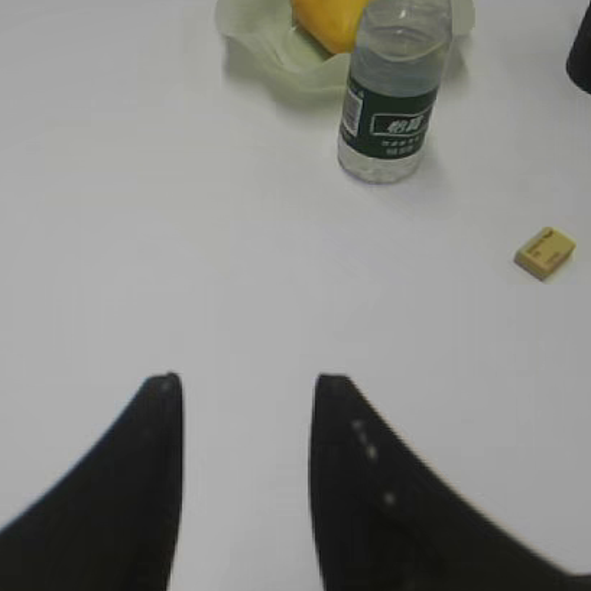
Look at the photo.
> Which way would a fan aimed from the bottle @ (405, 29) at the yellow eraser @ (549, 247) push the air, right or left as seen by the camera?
Right
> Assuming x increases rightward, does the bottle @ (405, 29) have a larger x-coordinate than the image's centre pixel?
Yes
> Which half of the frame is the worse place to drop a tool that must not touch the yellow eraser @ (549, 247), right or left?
Right
